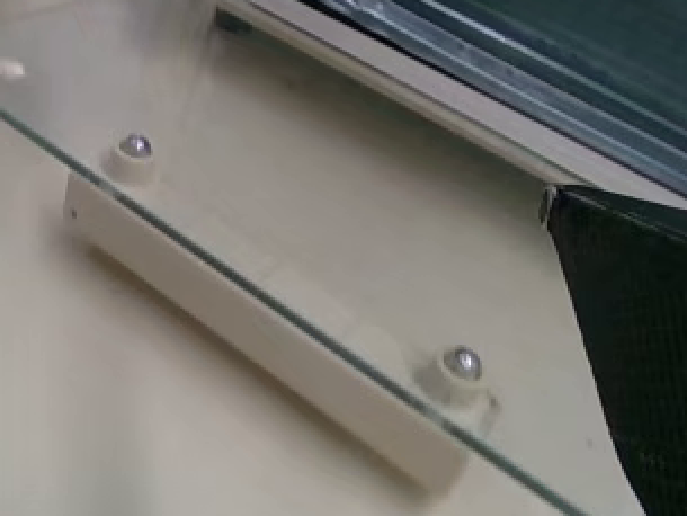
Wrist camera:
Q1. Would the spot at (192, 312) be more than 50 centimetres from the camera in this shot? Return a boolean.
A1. False

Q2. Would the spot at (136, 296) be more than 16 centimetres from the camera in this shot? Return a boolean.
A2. True

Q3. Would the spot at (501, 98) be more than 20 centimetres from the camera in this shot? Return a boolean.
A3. True

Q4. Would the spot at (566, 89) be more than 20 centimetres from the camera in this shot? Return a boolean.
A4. True

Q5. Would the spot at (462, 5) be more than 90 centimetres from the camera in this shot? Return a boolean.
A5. False

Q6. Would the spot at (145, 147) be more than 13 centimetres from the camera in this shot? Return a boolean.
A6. True

